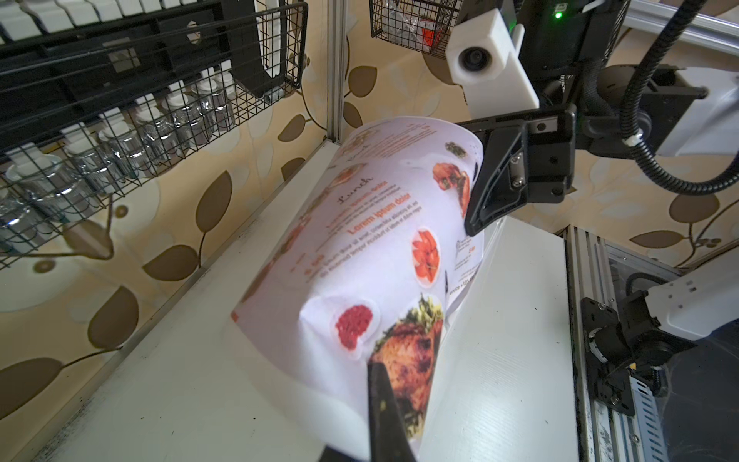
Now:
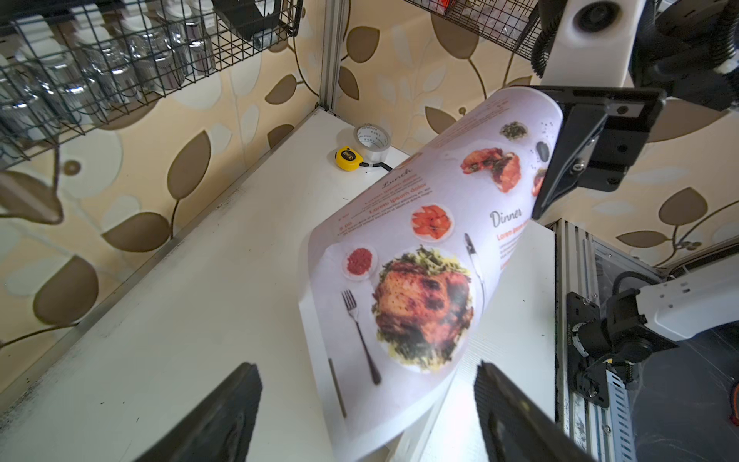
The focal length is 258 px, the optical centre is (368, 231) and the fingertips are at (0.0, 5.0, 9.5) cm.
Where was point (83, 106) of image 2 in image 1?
[141, 166]
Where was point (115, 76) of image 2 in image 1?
[163, 141]
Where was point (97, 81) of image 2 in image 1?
[150, 146]
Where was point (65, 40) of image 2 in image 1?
[132, 120]
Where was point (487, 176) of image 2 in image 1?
[455, 196]
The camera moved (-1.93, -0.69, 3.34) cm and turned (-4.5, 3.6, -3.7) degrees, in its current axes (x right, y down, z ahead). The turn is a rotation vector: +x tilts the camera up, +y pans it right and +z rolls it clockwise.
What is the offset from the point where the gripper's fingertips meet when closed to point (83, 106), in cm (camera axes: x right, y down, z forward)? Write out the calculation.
Same point in image 1: (141, 166)
Lens distortion: small
Without the rotation = (141, 166) rotated by (4.5, -3.6, 3.7) degrees = (110, 123)
Disparity in x = 110 - 83 = 27 px
Pixels from centre = 110 - 368 = -258 px
Depth = (focal length * move right - pixels from centre * move ahead) / disparity = (258 * (-1.93) - (-258) * 3.34) / 27 = (-497.94 - (-861.72)) / 27 = 363.78 / 27 = 13.5 cm
Right of the camera ≈ -15.0 cm
Down from the camera ≈ -6.1 cm
From the fingertips = (right, down, depth) - fingertips = (-15.0, -6.1, 13.5) - (0.0, 5.0, 9.5) = (-15.0, -11.1, 4.0) cm
Would the fingertips close on that exact spot? no
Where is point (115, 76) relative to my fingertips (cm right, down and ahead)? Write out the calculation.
Same point in image 1: (163, 141)
Lens distortion: small, but non-square pixels can throw off triangulation
Depth by eye ≈ 15.1 cm
Right of the camera ≈ -14.9 cm
Down from the camera ≈ -8.5 cm
From the fingertips = (right, down, depth) - fingertips = (-14.9, -8.5, 15.1) - (0.0, 5.0, 9.5) = (-14.9, -13.5, 5.6) cm
Would the fingertips close on that exact spot? no
